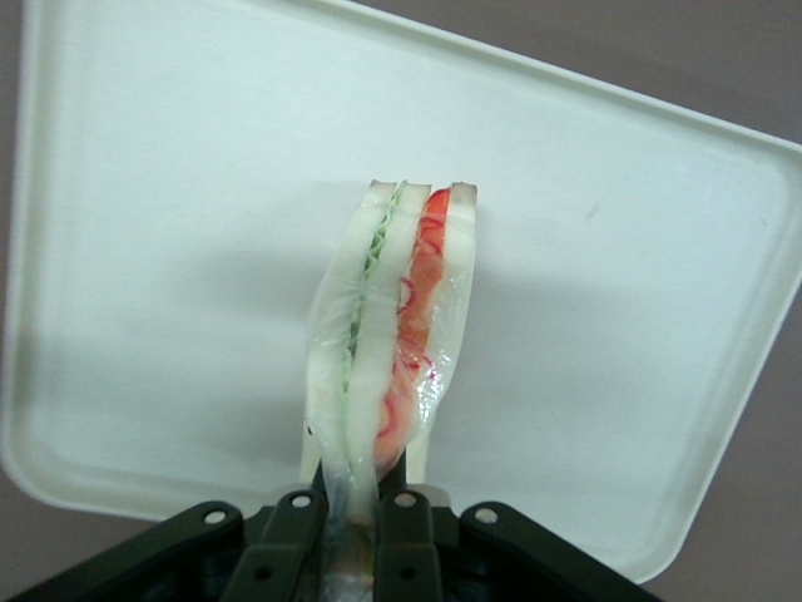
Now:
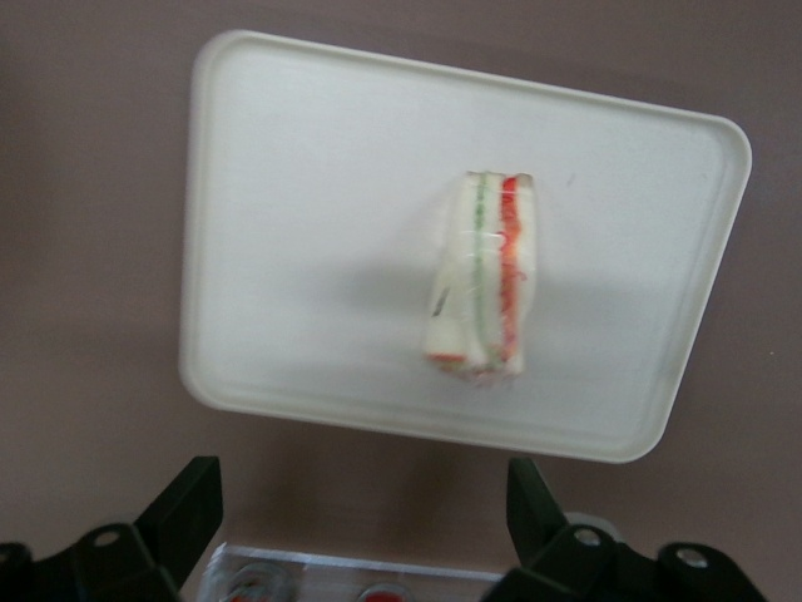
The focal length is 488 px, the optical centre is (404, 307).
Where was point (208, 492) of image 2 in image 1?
on the gripper
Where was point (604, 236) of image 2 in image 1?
[627, 292]
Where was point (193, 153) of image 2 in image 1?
[22, 115]
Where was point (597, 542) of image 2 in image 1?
on the gripper
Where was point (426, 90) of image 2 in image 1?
[398, 60]
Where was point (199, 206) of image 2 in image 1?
[32, 200]
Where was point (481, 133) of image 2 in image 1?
[473, 132]
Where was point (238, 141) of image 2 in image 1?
[100, 104]
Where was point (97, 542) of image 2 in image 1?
on the gripper
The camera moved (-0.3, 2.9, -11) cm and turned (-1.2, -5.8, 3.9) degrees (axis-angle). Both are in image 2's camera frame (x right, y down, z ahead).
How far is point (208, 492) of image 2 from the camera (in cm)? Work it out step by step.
Match in image 1: it moves with the camera, so can't triangulate
Depth by eye ≈ 14.1 cm
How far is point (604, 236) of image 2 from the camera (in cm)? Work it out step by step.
Match in image 1: (627, 292)
Lens distortion: small
Corrected for the turn = (627, 292) rotated by (1.2, 5.8, -3.9) degrees = (688, 263)
Disparity in x = 688 - 604 = 84 px
Pixels from centre = 688 - 404 = 284 px
Depth = (focal length × move right - pixels from centre × move ahead) / disparity = (488 × (-0.3) - 284 × (-11)) / 84 = (-146.4 - (-3124)) / 84 = 2977.6 / 84 = 35.4 cm
